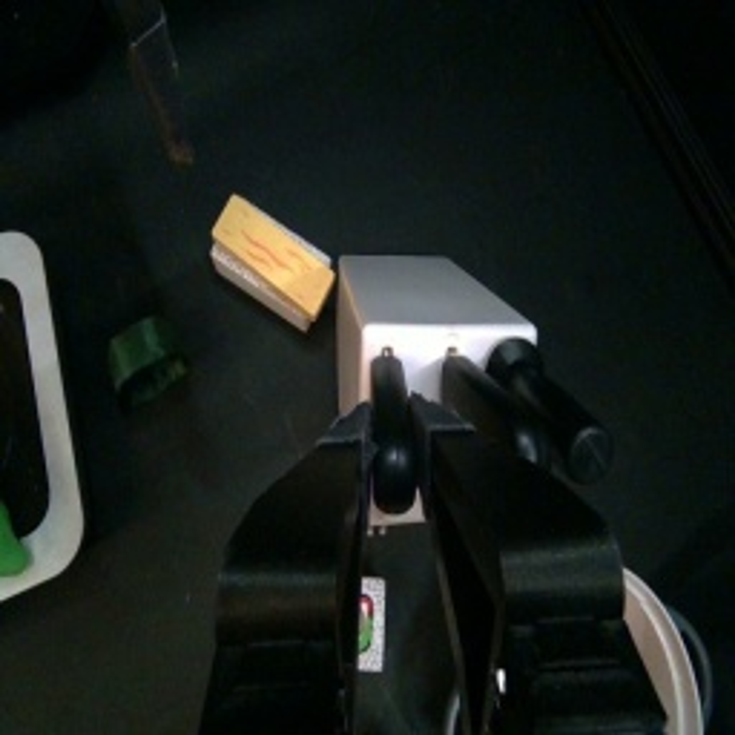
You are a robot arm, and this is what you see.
The spot at pixel column 526, row 518 has a depth from the camera of 3.2 in.
The spot at pixel column 380, row 213 has a depth from the camera of 13.0 in.
The spot at pixel column 354, row 73 has a depth from the camera of 13.9 in.
The spot at pixel column 300, row 515 has a depth from the camera of 3.4 in.
The spot at pixel column 144, row 242 has a depth from the camera of 11.9 in.
The spot at pixel column 590, row 87 has a depth from the camera of 14.9 in.
